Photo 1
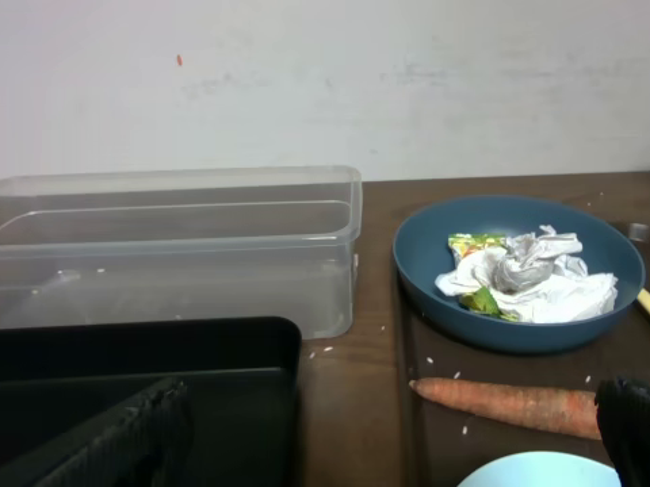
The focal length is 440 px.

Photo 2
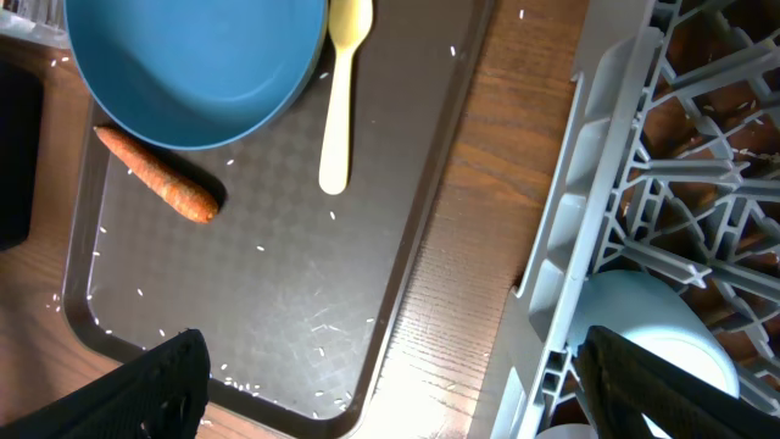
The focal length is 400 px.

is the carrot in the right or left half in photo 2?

left

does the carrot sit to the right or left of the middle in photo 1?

right

